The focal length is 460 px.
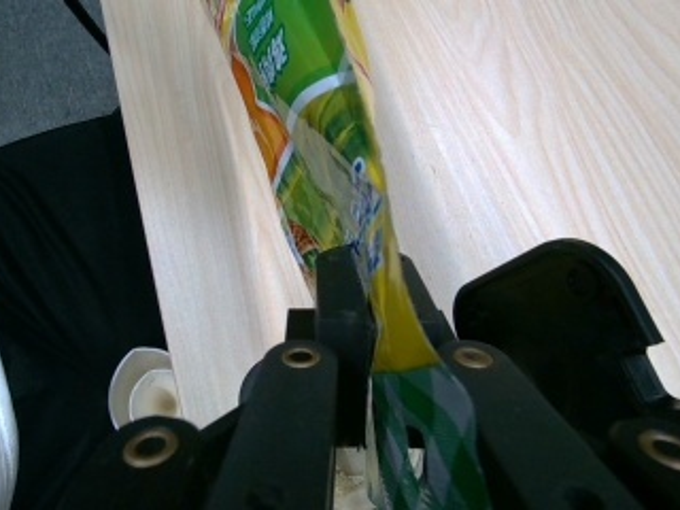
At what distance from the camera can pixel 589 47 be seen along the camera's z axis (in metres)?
0.317

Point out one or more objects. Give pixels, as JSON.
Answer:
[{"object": "pouch", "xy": [326, 160]}]

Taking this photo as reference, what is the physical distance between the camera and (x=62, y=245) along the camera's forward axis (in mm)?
346

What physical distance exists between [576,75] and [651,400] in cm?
27.0

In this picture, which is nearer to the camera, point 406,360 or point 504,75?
point 406,360

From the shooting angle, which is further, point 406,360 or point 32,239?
point 32,239

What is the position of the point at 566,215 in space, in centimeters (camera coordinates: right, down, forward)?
(13.7, -2.4, 28.5)

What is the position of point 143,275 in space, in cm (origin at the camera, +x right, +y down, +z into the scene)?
(-16.1, 1.7, 37.0)

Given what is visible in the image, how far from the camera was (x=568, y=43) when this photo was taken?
31.7 centimetres

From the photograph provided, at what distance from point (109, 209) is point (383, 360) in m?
0.348

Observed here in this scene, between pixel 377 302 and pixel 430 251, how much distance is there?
0.198m

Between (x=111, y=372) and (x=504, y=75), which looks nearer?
(x=504, y=75)

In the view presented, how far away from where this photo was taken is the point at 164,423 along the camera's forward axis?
6.0cm

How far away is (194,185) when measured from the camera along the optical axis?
0.281 m

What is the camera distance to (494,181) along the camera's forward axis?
289mm

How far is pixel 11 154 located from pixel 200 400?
280 mm

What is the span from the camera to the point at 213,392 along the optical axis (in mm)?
250

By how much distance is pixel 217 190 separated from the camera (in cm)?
28.1
